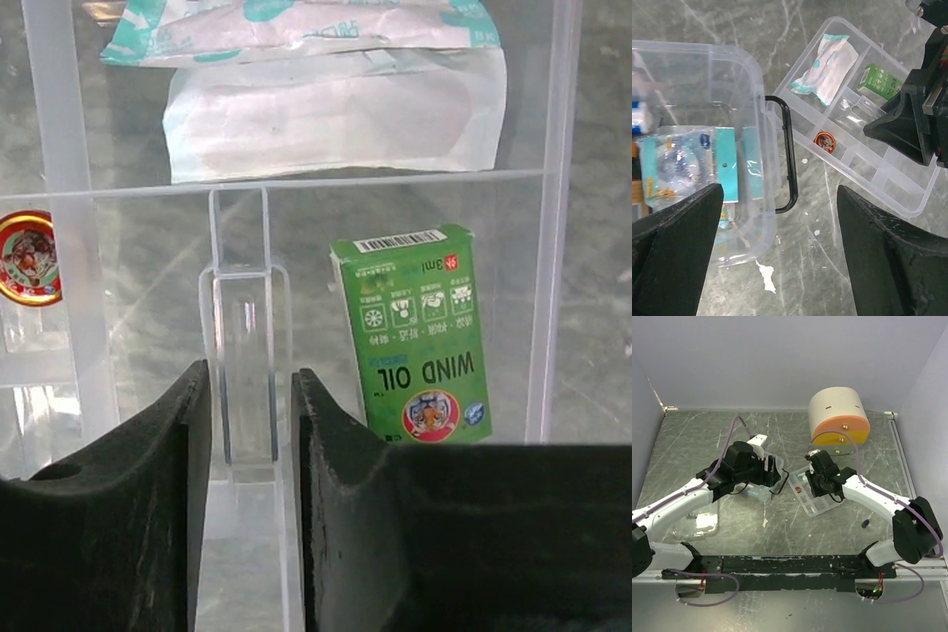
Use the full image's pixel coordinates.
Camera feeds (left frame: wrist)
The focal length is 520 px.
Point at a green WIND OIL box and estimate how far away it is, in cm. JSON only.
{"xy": [414, 330], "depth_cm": 12.9}
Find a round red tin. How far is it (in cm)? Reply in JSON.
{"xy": [21, 258], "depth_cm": 13.8}
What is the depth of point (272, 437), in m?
0.153
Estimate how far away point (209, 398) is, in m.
0.130
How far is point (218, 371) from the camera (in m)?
0.149
